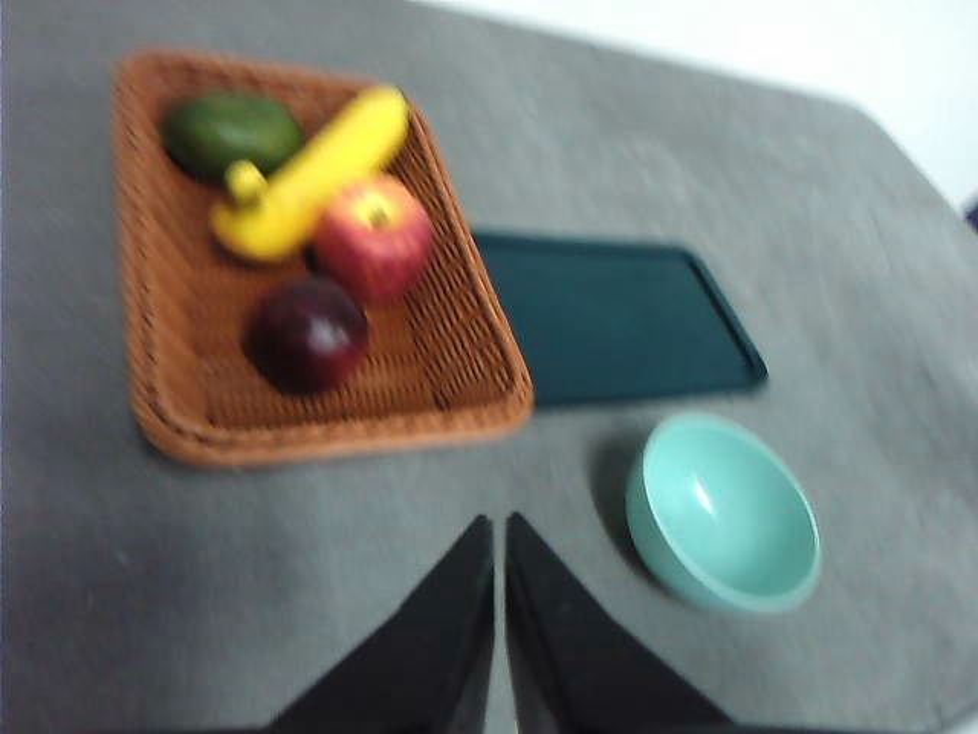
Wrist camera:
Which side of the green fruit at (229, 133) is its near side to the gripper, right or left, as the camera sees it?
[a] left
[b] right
b
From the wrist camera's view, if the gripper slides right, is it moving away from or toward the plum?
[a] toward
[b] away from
b
